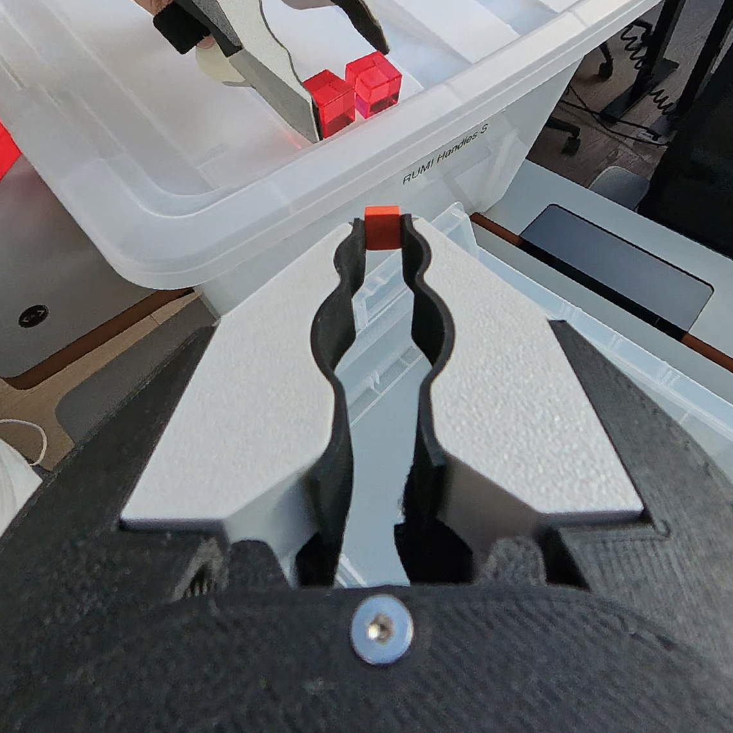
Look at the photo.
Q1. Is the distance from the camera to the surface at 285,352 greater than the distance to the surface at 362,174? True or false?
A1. false

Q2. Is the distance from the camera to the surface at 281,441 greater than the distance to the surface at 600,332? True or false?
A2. false

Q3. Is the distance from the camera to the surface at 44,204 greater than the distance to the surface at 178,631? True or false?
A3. true

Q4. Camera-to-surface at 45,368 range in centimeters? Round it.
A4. 67

